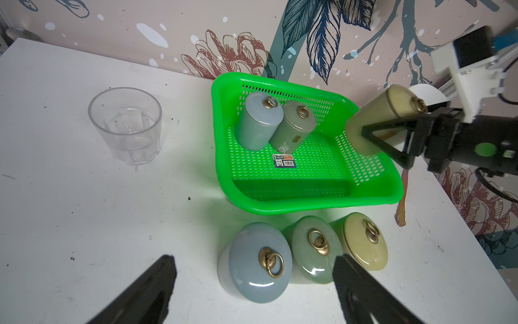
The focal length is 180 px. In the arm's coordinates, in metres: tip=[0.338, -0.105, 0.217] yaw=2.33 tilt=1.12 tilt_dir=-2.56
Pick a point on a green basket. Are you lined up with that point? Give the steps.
Green basket: at (308, 205)
Going straight down, the gripper lands at: (205, 283)
Offset right in the image ~ 0.119 m
Offset up in the image ~ 0.085 m
Image right, in the arm's axes = (cos(yaw), sin(yaw)) = (cos(2.33), sin(2.33)) = (-0.688, 0.725)
Image up, in the arm's axes = (-sin(yaw), cos(yaw)) = (-0.725, -0.688)
Move = offset right * image right + offset up * image up = 0.119 * (-0.688, 0.725) + 0.085 * (-0.725, -0.688) = (-0.143, 0.028) m
New position = tip + move = (0.338, -0.105) + (-0.143, 0.028) = (0.195, -0.077) m
Length of the move = sqrt((-0.143)**2 + 0.028**2) = 0.146 m
Lined up (within 0.02 m)? 0.146 >= 0.02, so no
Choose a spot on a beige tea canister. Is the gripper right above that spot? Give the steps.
Beige tea canister: at (384, 112)
Going straight down, the gripper lands at: (205, 283)
Offset right in the image ~ 0.199 m
Offset up in the image ~ 0.186 m
Image right, in the arm's axes = (cos(yaw), sin(yaw)) = (cos(2.33), sin(2.33)) = (-0.688, 0.725)
Image up, in the arm's axes = (-sin(yaw), cos(yaw)) = (-0.725, -0.688)
Move = offset right * image right + offset up * image up = 0.199 * (-0.688, 0.725) + 0.186 * (-0.725, -0.688) = (-0.272, 0.016) m
New position = tip + move = (0.338, -0.105) + (-0.272, 0.016) = (0.066, -0.089) m
Length of the move = sqrt((-0.272)**2 + 0.016**2) = 0.272 m
Lined up (within 0.02 m)? 0.272 >= 0.02, so no
